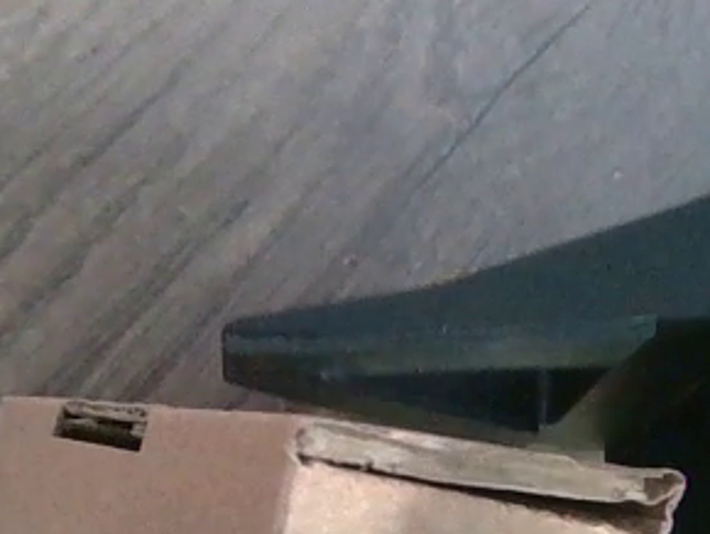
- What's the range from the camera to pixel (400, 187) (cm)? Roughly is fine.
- Depth: 20 cm.
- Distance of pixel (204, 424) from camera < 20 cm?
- yes
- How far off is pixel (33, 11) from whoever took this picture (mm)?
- I'd estimate 164 mm.
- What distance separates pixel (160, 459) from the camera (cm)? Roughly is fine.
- I'd estimate 10 cm.
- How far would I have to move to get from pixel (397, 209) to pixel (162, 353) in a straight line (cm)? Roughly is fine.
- Just about 6 cm.
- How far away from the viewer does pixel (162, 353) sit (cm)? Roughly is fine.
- I'd say 17 cm.
